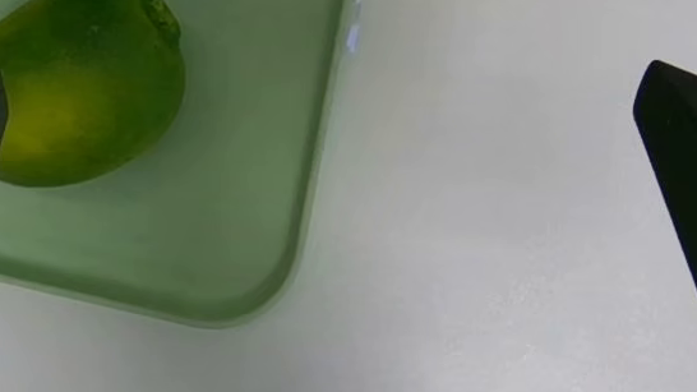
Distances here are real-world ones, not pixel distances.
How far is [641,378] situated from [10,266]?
240 millimetres

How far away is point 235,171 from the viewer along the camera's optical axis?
31.6cm

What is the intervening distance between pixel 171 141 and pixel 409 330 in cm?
11.5

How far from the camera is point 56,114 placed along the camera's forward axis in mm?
257

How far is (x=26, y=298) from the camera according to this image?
32.0cm

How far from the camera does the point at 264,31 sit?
0.315 meters

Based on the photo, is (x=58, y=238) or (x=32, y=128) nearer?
(x=32, y=128)

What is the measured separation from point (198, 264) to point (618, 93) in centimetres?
16.9

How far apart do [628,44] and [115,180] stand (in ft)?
0.654

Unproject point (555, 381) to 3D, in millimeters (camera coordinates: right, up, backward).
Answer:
(74, -66, -318)

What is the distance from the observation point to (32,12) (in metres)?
0.263

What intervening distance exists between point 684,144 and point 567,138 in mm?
209

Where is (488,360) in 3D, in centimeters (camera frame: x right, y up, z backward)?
(5.0, -6.0, -31.8)

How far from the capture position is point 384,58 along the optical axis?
31.5cm

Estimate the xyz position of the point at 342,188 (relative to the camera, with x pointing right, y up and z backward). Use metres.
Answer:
(-0.003, 0.003, -0.317)

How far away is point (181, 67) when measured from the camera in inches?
11.33

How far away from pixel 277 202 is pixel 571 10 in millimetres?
130

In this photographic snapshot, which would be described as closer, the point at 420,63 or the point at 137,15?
the point at 137,15

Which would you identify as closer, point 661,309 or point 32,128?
point 32,128

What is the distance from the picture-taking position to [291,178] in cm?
31.6

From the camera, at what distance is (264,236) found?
0.317m
